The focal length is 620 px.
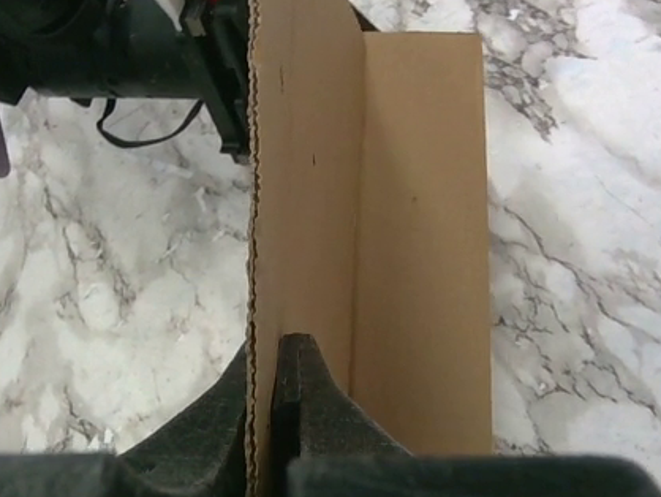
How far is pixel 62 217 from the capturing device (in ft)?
1.39

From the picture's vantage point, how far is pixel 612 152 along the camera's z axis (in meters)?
0.33

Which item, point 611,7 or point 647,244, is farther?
point 611,7

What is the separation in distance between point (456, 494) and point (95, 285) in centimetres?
39.1

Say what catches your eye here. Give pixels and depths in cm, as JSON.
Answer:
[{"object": "box", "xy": [416, 233], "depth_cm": 22.8}]

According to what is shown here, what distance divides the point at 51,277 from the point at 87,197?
60 mm

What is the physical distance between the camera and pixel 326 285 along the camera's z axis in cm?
18.0

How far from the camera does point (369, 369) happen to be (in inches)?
8.30

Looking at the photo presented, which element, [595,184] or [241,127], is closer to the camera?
[241,127]

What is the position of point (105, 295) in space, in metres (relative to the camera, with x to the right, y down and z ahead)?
(-0.142, 0.029, 0.387)

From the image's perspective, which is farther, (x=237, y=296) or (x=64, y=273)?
(x=64, y=273)

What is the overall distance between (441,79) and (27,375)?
305mm

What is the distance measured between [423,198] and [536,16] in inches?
8.28

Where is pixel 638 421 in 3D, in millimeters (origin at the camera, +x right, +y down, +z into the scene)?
(138, 78, 281)

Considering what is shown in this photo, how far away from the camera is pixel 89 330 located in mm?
380

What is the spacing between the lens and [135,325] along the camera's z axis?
372mm

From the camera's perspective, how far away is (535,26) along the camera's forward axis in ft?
1.24

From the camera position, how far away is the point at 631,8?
36.5cm
